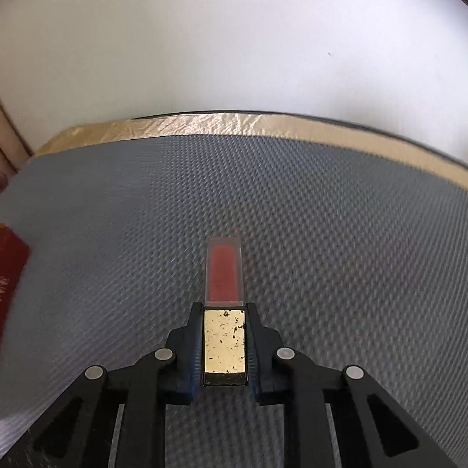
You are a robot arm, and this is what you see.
[request] Could you check which is nearer to the camera, the grey mat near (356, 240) or the lipstick? Answer in a sentence.
[reply] It's the lipstick.
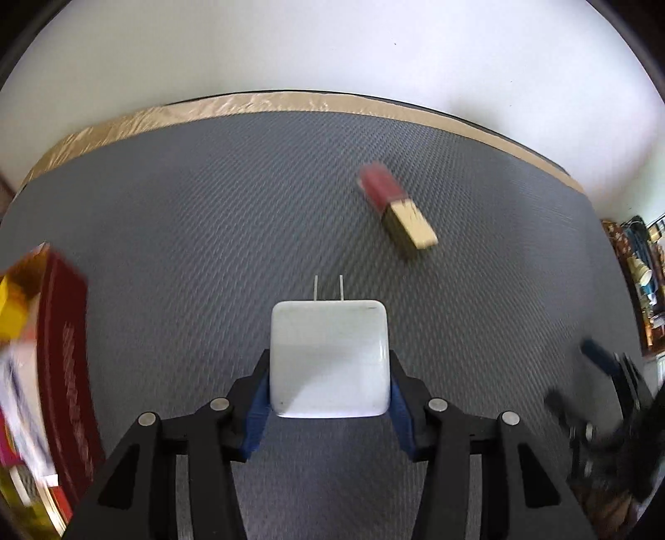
[request] Could you check which is nearer to the camera, the grey mat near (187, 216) or the gold strip? Answer in a sentence.
[reply] It's the grey mat.
